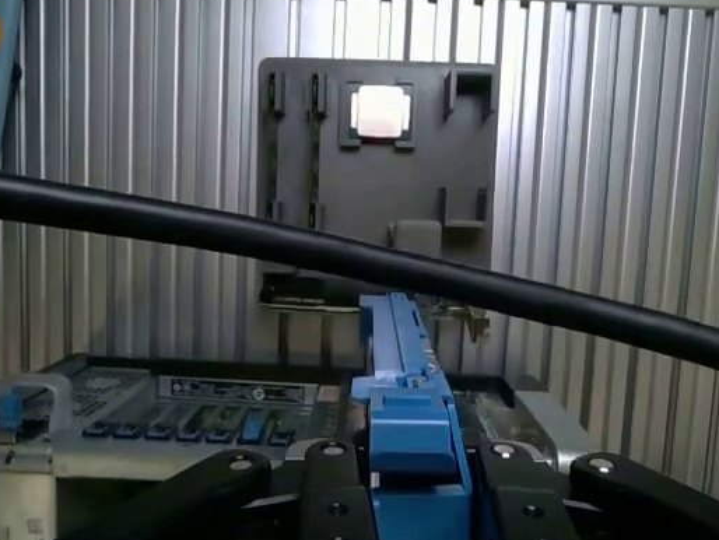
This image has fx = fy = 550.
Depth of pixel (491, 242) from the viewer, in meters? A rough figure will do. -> Approximately 0.49 meters.
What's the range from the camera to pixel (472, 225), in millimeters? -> I'd estimate 449 millimeters.
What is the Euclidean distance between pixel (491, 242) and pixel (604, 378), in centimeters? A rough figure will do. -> Approximately 16 centimeters.
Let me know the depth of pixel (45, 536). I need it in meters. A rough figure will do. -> That's 0.35 meters.
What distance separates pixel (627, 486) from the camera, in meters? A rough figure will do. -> That's 0.10 meters.
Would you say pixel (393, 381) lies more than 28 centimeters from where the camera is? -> Nope
